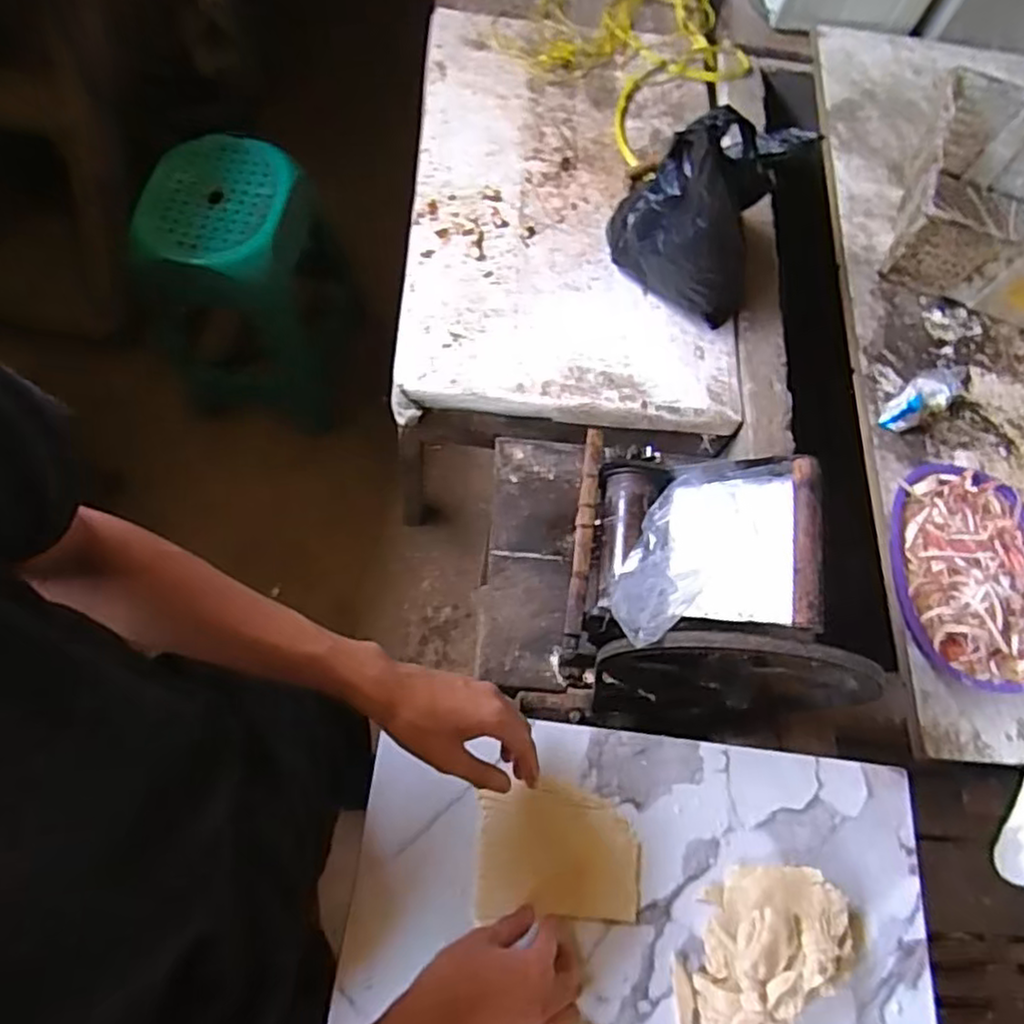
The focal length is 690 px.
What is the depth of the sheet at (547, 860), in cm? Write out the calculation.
Opposite edges: (477, 850), (640, 850)
Physical size ≈ 14.0 cm
Size in the image = 640 − 477 = 163 px
Distance from the camera = focal length × physical size / size in the image = 690 × 14.0 / 163 = 59.3 cm
